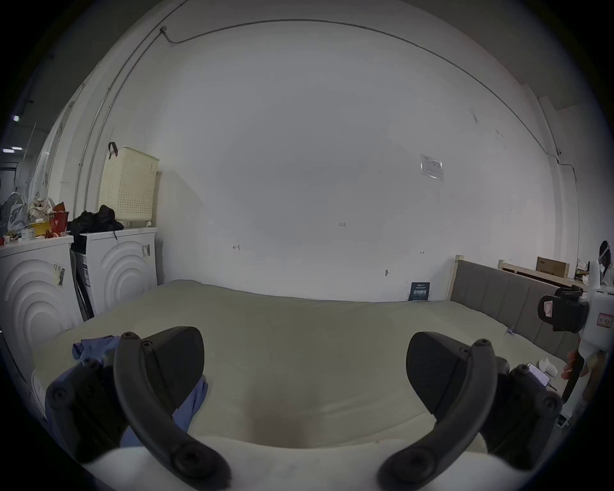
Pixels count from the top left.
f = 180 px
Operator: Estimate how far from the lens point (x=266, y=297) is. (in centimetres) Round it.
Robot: 103 cm
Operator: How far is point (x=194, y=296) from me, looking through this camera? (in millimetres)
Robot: 860 mm
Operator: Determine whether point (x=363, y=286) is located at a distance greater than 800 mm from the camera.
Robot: yes
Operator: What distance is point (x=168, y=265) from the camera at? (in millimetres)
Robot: 1082 mm
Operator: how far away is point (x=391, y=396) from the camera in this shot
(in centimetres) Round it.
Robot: 34 cm
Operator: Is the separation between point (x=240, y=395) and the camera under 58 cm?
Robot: yes
